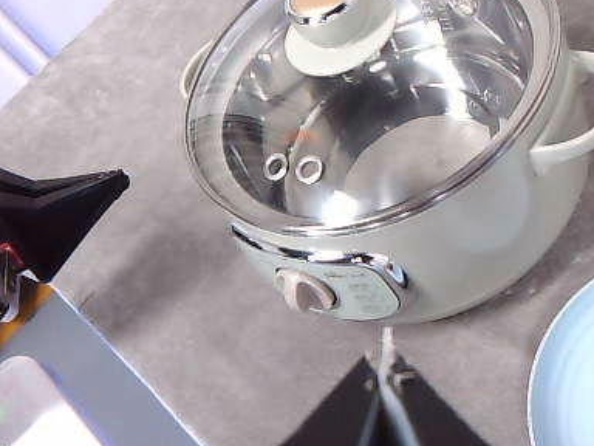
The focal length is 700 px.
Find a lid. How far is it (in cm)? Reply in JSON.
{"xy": [379, 75], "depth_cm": 52.0}
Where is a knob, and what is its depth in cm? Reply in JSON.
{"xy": [303, 293], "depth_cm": 41.1}
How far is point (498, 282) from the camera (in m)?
0.430
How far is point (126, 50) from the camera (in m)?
0.763
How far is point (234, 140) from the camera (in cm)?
46.3
